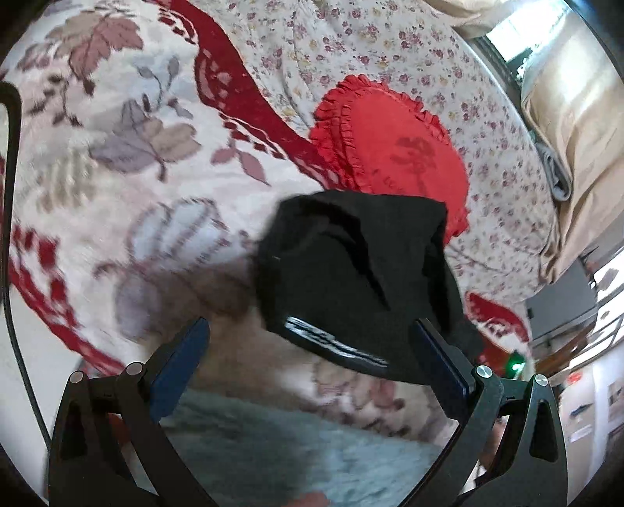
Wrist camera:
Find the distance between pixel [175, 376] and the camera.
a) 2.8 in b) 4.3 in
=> a
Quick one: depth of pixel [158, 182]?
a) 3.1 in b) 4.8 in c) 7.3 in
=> c
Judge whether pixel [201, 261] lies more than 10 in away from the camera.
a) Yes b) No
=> b
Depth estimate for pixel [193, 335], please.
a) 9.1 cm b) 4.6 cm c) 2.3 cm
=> a
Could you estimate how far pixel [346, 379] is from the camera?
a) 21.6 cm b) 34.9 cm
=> a
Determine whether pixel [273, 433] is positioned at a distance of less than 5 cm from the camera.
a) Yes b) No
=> b
